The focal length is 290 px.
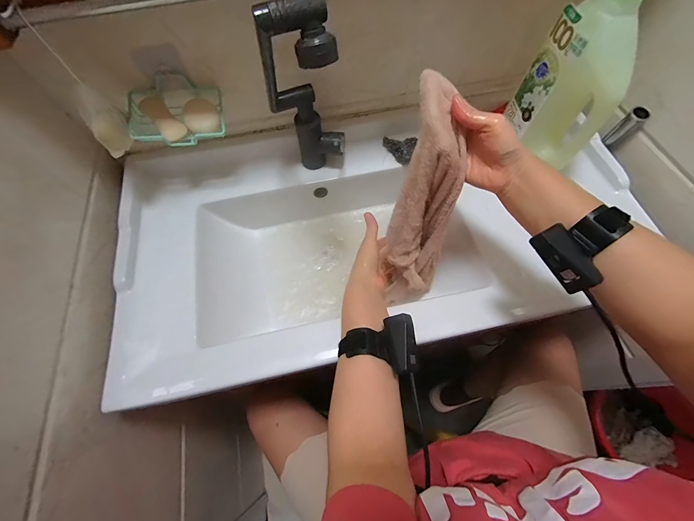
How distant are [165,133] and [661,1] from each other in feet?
2.697

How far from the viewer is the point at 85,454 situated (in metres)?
0.378

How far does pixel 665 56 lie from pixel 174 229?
0.893 metres

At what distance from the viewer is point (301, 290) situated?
1.974 ft

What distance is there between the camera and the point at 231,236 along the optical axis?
1.992ft

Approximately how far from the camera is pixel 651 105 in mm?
509

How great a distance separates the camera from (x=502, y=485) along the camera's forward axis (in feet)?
1.060

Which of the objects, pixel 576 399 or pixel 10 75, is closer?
pixel 10 75

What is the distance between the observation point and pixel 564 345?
0.664 metres

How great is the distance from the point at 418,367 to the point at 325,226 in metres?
0.734

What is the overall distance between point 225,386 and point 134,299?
0.207m

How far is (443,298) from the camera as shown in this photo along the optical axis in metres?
0.479

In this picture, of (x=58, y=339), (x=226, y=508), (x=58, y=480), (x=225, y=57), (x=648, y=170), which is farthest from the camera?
(x=226, y=508)

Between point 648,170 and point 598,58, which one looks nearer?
point 598,58

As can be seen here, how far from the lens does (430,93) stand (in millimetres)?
343

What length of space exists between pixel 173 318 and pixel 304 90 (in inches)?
16.36

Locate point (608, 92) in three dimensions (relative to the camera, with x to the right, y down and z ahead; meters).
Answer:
(0.362, -0.233, 0.407)

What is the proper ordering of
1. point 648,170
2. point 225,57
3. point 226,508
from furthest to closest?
point 226,508 > point 648,170 > point 225,57

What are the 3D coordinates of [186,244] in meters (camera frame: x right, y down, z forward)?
(-0.294, -0.029, 0.537)

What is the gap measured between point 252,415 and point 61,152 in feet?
1.831

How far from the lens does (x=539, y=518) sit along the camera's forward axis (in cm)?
25.5

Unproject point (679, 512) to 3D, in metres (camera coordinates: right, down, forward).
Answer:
(0.230, 0.175, 0.204)

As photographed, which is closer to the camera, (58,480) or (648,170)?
(58,480)
